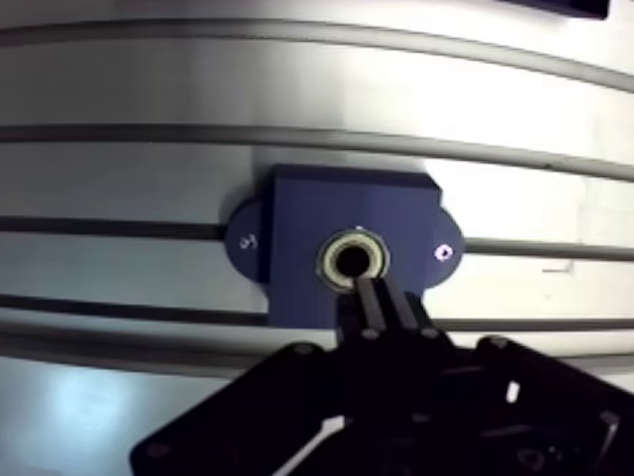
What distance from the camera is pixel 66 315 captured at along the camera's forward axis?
10.65 inches

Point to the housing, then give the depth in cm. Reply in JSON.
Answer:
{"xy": [296, 212], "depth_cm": 22.8}

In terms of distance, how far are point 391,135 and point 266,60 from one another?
69mm

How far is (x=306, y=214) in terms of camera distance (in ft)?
0.751

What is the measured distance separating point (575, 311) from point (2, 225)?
339 millimetres

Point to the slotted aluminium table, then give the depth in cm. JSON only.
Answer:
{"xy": [53, 179], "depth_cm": 23.7}

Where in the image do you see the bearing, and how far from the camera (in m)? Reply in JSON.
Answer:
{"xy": [325, 260], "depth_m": 0.240}

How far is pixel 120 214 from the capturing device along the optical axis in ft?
0.810

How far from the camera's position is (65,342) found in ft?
0.908

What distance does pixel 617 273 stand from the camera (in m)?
0.281

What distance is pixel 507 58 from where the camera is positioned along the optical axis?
0.232 m

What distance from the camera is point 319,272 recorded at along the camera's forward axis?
0.244 m

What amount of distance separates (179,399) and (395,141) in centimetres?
18.5

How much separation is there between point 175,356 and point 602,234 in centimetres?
25.6

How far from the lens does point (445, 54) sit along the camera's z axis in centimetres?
22.8

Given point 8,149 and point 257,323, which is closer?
point 8,149

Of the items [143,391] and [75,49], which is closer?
[75,49]

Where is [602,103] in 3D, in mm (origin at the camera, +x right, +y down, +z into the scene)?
(151, -71, 238)

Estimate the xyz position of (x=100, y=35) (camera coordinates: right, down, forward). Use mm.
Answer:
(-99, -95, 213)

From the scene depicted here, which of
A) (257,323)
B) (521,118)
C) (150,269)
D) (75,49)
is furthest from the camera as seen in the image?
(257,323)
